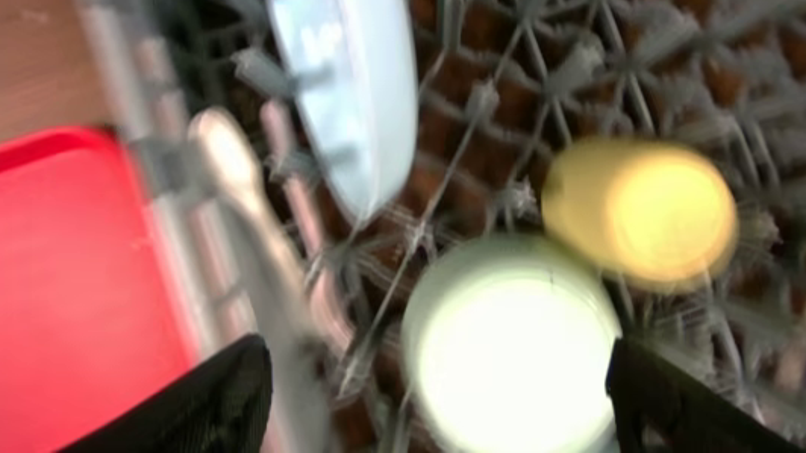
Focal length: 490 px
State whether the red tray located at [71, 340] appears left or right of the gripper. Reply in plain English.

Left!

how far do I still have to push forward to be even with the red tray located at [71, 340]
In centimeters, please. Reply in plain English.

17.2 centimetres more.

